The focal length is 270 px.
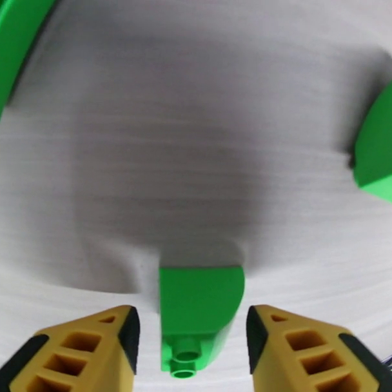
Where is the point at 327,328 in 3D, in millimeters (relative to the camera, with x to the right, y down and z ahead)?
(41, 40, 67)

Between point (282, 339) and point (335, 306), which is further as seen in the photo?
point (335, 306)

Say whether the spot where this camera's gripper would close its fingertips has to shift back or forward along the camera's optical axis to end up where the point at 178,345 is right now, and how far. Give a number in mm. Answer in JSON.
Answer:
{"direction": "back", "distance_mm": 20}

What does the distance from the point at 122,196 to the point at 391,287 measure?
0.177 metres

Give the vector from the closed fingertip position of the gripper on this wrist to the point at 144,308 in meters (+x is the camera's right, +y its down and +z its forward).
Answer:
(-0.019, -0.001, 0.012)

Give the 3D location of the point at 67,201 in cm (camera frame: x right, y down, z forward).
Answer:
(-3.9, 0.2, 7.6)

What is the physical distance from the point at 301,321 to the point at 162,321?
43 mm

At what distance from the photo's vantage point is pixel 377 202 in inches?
3.71

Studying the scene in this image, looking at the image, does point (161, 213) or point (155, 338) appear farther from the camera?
point (155, 338)

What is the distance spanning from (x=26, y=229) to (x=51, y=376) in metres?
0.052

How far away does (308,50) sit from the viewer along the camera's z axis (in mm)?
63

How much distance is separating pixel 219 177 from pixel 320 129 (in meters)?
0.035

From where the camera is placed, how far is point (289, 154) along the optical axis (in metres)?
0.078

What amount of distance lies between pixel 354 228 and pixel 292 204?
0.126 ft

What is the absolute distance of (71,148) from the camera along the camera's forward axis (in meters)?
0.068

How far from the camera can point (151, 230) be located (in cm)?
8.5

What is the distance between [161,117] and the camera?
6.8 cm

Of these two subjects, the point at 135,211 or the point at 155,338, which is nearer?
the point at 135,211

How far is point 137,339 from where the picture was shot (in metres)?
0.088

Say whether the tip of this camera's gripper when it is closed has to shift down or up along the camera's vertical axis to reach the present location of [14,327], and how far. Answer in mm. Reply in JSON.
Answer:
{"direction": "down", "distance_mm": 25}

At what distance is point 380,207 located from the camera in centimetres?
9.6

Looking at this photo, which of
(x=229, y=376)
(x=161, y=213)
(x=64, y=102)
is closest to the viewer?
(x=64, y=102)

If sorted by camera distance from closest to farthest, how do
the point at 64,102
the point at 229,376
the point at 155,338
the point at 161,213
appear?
the point at 64,102, the point at 161,213, the point at 155,338, the point at 229,376

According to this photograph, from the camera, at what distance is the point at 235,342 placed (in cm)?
12.7

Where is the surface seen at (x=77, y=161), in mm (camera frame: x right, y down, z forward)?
(-33, -10, 70)

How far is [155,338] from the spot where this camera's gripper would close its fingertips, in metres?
0.037

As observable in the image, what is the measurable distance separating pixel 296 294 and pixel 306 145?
0.236ft
